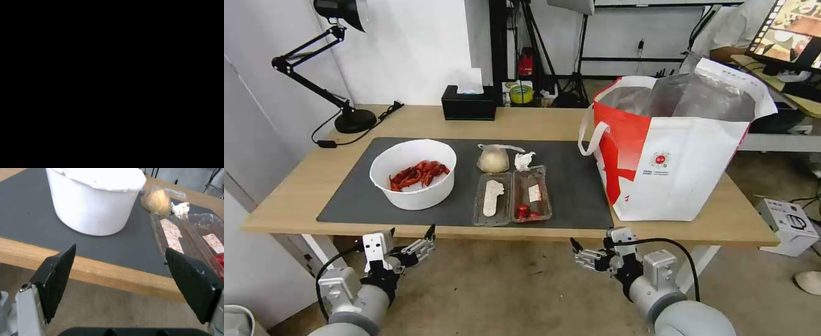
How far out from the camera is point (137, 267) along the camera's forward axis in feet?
0.734

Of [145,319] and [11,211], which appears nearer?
[11,211]

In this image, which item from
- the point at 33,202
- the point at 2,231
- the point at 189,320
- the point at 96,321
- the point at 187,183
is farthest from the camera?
the point at 187,183

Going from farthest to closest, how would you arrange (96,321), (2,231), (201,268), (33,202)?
(96,321) > (33,202) > (2,231) > (201,268)

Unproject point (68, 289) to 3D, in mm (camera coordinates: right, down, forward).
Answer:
(-377, 243, 1008)

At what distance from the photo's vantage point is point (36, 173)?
338 mm

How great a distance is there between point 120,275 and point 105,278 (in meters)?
0.028

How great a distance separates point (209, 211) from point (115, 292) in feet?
2.701

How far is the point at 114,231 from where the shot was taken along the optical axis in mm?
262

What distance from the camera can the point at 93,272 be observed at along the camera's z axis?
192mm

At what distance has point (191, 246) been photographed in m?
0.296

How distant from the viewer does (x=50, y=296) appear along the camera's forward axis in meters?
0.079

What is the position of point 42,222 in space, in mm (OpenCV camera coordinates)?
(-136, -44, 227)

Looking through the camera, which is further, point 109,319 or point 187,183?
point 187,183

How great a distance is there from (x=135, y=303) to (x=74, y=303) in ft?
1.772

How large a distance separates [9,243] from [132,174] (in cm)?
28.2

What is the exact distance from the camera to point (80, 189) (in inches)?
6.71

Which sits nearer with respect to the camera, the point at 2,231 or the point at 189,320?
the point at 2,231

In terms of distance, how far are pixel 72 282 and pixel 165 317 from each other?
2.899ft

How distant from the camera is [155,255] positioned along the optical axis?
0.259 m

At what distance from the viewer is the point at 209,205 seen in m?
0.606

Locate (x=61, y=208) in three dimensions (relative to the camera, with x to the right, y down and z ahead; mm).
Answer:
(-94, -60, 216)

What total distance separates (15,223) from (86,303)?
0.845 m
